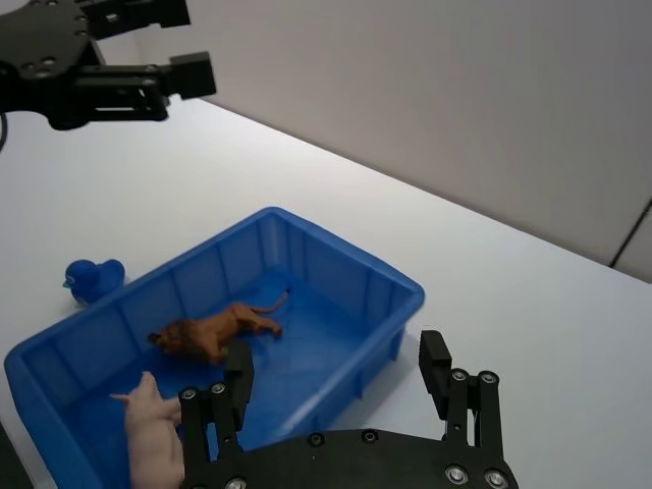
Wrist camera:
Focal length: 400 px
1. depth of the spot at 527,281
0.416 metres
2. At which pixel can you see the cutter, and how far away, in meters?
cutter not found
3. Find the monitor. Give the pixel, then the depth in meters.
can't see any monitor
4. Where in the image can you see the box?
346,252
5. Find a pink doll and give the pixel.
154,433
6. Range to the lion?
0.329 metres
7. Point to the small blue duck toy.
95,278
